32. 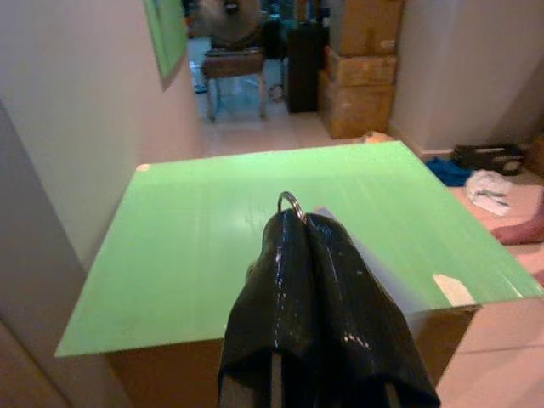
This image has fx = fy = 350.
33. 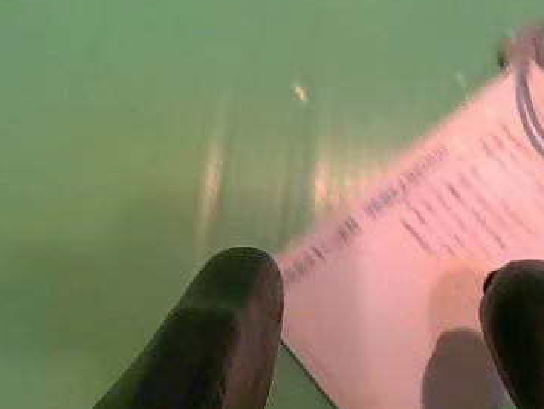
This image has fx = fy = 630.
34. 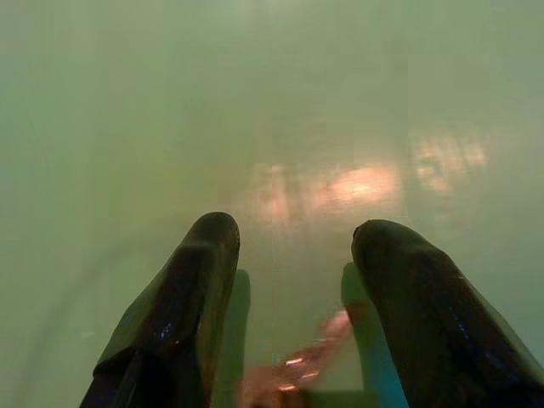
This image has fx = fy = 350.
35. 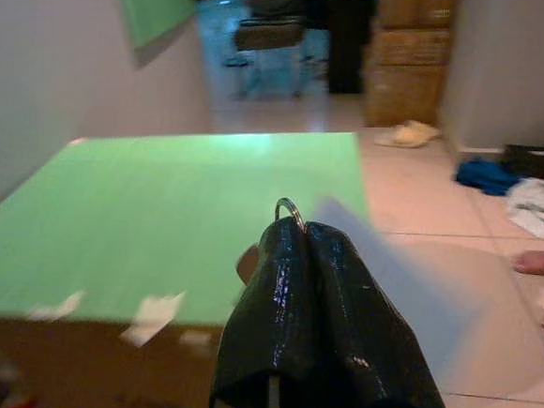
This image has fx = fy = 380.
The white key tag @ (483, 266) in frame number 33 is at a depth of 114 mm.
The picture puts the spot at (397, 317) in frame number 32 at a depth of 63 mm.
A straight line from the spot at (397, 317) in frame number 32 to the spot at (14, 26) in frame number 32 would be 497 mm long.
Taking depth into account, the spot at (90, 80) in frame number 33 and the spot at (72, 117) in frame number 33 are 9 mm apart.
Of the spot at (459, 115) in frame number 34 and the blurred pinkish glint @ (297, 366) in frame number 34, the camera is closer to the blurred pinkish glint @ (297, 366) in frame number 34.
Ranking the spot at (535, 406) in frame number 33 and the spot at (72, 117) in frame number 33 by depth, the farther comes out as the spot at (72, 117) in frame number 33.
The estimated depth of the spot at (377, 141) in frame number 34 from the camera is 137 mm.
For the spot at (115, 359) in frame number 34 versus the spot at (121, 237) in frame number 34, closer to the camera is the spot at (115, 359) in frame number 34.
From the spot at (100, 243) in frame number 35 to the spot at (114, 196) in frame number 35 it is 121 mm.
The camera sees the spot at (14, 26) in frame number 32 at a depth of 384 mm.
